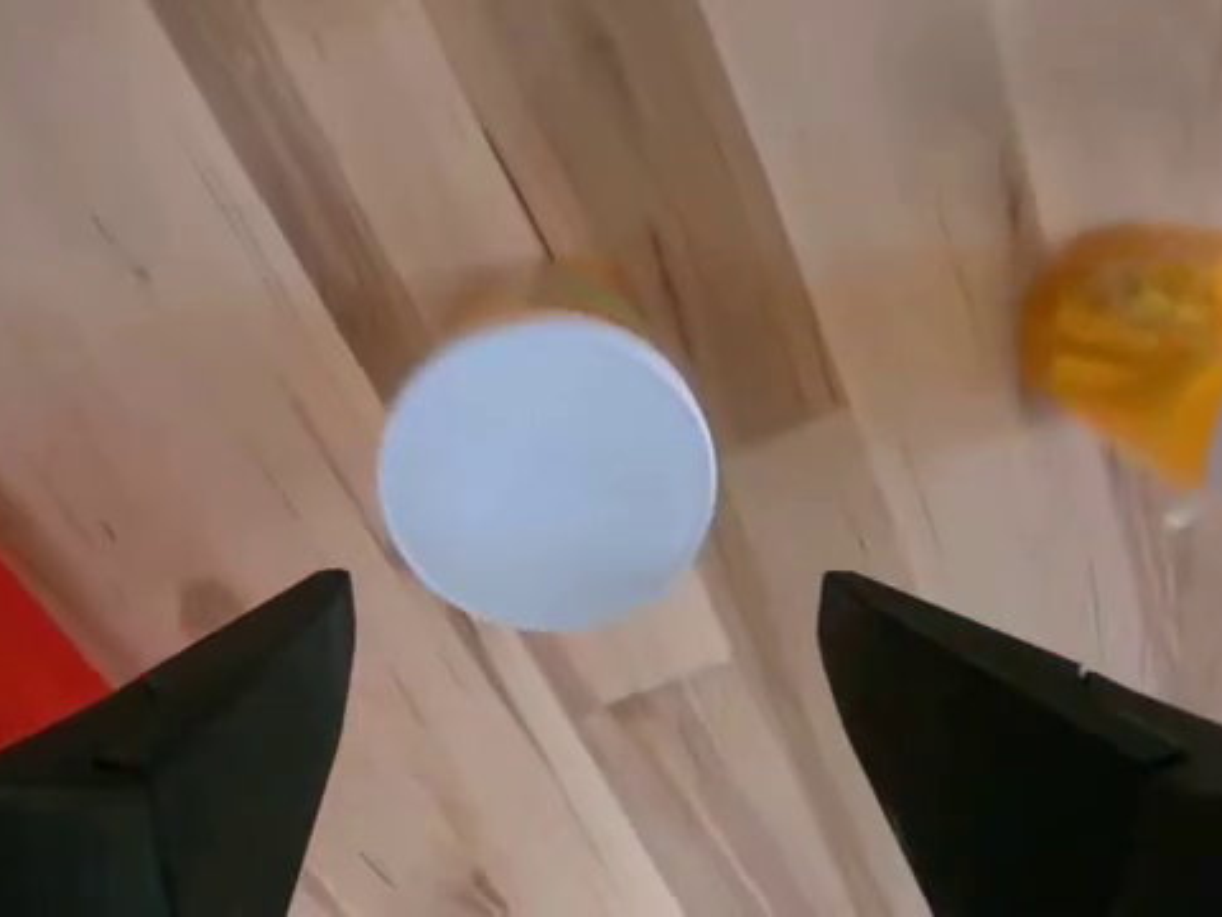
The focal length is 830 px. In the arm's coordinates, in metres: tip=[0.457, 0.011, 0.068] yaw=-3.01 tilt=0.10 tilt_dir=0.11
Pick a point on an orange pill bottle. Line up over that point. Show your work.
Orange pill bottle: pixel (1172, 322)
Where the gripper would land: (596, 582)
Offset right in the picture ≈ 0.094 m
Offset up in the picture ≈ 0.029 m
Picture right, in the arm's axes = (cos(yaw), sin(yaw)) = (cos(-3.01), sin(-3.01)) = (-0.991, -0.131)
Picture up, in the arm's axes = (-sin(yaw), cos(yaw)) = (0.131, -0.991)
Move = offset right × picture right + offset up × picture up = 0.094 × (-0.991, -0.131) + 0.029 × (0.131, -0.991) = (-0.089, -0.041) m
Target = tip + move = (0.457, 0.011) + (-0.089, -0.041) = (0.368, -0.030) m
Distance to move = √((-0.089)² + (-0.041)²) = 0.098 m
Lined up before moving (within 0.02 m)? 0.098 ≥ 0.02, so no
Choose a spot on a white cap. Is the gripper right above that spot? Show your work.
White cap: pixel (548, 454)
Where the gripper would land: (596, 582)
Offset right in the picture ≈ -0.007 m
Offset up in the picture ≈ 0.018 m
Picture right, in the arm's axes = (cos(yaw), sin(yaw)) = (cos(-3.01), sin(-3.01)) = (-0.991, -0.131)
Picture up, in the arm's axes = (-sin(yaw), cos(yaw)) = (0.131, -0.991)
Move = offset right × picture right + offset up × picture up = -0.007 × (-0.991, -0.131) + 0.018 × (0.131, -0.991) = (0.009, -0.017) m
Target = tip + move = (0.457, 0.011) + (0.009, -0.017) = (0.466, -0.006) m
Distance to move = √(0.009² + (-0.017)²) = 0.019 m
Lined up (within 0.02 m)? 0.019 < 0.02, so yes
